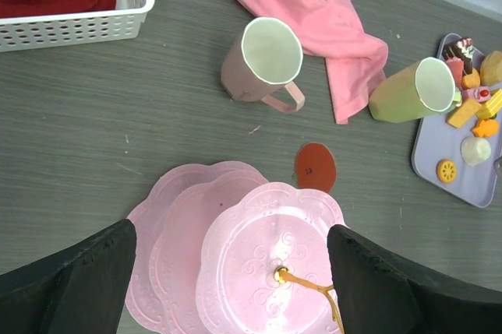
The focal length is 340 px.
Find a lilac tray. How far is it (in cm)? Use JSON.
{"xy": [478, 183], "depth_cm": 67.3}
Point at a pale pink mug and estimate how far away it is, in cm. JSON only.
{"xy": [265, 58], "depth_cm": 44.9}
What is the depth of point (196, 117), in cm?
48.1
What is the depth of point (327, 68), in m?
0.562
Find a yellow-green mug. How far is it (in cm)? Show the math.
Position in the image: (415, 90)
Endpoints: (403, 69), (419, 117)
Size in pixels = √((419 - 403)² + (117 - 69)²) = 51 px
True size ≈ 7.7 cm
Distance from the camera = focal length × true size / size in pixels = 340 × 7.7 / 51 = 51.3 cm
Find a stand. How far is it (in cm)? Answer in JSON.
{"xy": [263, 272], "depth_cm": 28.0}
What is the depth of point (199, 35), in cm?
49.0
